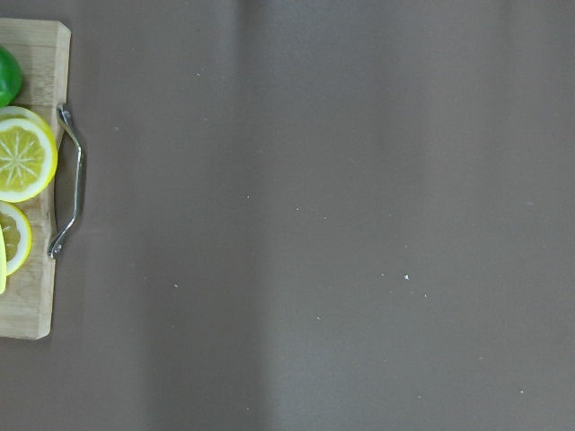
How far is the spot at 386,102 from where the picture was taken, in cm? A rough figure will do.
Maybe 32cm.
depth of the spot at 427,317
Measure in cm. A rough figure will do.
I'd estimate 32cm.
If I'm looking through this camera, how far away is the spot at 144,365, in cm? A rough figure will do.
Roughly 32cm.
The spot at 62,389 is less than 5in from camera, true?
no
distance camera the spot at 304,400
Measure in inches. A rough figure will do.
I'd estimate 13in.
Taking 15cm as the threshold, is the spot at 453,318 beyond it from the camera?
yes
